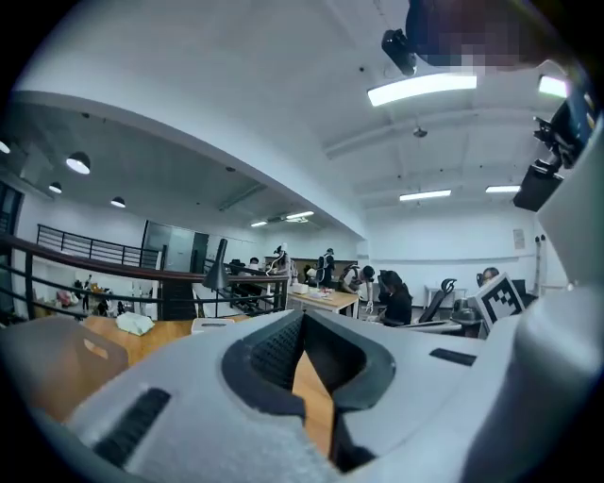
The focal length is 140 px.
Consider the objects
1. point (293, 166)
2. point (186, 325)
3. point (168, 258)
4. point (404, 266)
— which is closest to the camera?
point (186, 325)

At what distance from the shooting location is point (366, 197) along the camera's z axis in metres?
3.897

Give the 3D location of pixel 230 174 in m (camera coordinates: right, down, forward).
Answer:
(-2.069, -1.972, 3.743)

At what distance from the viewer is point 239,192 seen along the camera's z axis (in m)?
4.864

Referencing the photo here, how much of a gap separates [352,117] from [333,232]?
158.21 inches

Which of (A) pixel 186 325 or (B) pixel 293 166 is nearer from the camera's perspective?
(A) pixel 186 325

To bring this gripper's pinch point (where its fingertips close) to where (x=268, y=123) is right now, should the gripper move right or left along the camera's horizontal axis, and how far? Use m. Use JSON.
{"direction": "left", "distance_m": 0.438}

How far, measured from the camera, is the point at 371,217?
4618mm

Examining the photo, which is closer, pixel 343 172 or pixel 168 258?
pixel 343 172

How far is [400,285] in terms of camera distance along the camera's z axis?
1.325m

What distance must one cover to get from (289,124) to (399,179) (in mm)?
3024

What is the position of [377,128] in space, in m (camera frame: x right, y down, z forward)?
(1.356, -1.996, 1.969)

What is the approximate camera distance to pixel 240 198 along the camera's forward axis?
4852mm

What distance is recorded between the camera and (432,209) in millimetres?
3362

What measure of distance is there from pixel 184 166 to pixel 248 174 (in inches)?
138.13

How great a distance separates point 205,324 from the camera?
0.572m

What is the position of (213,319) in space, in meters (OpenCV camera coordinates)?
(-0.466, 0.423, 0.637)

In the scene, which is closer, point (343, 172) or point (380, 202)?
point (343, 172)

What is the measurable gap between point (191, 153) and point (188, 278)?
359.7 centimetres

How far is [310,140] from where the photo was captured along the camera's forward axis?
2.289m

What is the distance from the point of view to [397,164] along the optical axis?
104.72 inches

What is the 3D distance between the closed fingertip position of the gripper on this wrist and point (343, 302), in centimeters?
178.4

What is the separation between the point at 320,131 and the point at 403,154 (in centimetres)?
176.3

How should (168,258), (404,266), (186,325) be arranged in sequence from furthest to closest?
(168,258), (404,266), (186,325)

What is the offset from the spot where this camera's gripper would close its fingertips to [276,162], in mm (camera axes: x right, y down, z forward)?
(-321, -1041, 1548)

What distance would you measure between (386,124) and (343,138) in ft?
2.713

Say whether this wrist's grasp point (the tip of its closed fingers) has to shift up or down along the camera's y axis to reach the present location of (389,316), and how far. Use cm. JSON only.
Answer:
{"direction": "down", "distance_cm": 74.6}
